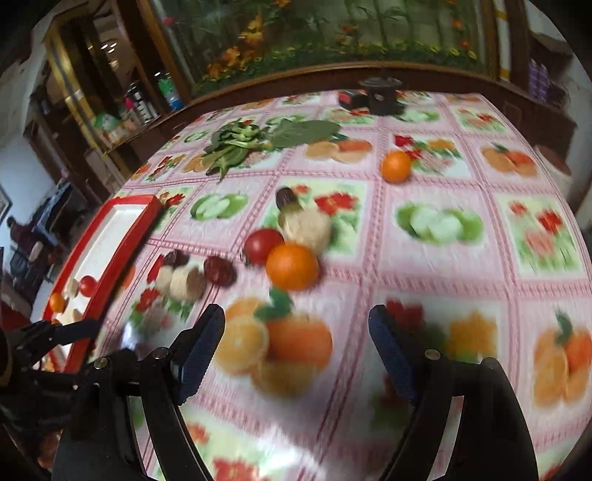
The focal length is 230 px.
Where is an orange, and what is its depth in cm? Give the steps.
Position in the image: (291, 266)
Edge pixels: (265, 266), (319, 266)
Apparent size = 319 − 265 = 54 px
Physical size ≈ 3.6 cm
Distance from the camera = focal length × physical size / apparent size = 230 × 3.6 / 54 = 15.3 cm
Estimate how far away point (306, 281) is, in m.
0.15
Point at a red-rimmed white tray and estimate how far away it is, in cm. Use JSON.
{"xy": [115, 231], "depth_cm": 30.9}
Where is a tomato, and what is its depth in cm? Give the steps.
Position in the image: (262, 241)
Edge pixels: (245, 263), (274, 229)
Apparent size = √((274 − 245)² + (263 − 229)²) = 45 px
Physical size ≈ 3.5 cm
Distance from the camera = focal length × physical size / apparent size = 230 × 3.5 / 45 = 17.9 cm
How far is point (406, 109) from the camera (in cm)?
31.6
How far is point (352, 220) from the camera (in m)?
0.20
